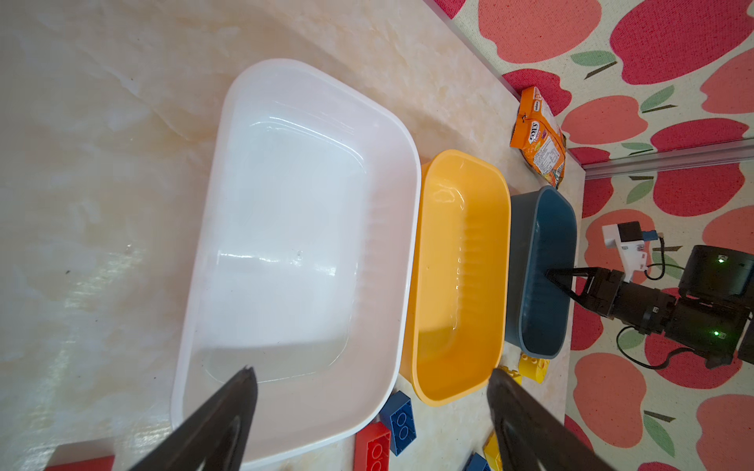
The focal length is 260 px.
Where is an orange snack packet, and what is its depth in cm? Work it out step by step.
Position in the image: (538, 138)
Opposite edges: (519, 106), (559, 183)
Size in the image = sqrt((559 - 519)^2 + (183 - 106)^2) = 87 px
Physical size: about 17.1 cm
Distance from the camera = focal length * physical size / size in the image = 260 * 17.1 / 87 = 51.1 cm
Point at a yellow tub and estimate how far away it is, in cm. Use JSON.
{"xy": [459, 277], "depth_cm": 37.2}
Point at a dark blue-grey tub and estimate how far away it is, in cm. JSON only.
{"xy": [548, 314], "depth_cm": 46.8}
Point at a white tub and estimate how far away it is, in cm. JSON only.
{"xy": [299, 293], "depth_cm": 24.2}
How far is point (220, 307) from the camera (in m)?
0.21
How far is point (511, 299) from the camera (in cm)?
37.5
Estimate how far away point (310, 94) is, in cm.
20.0
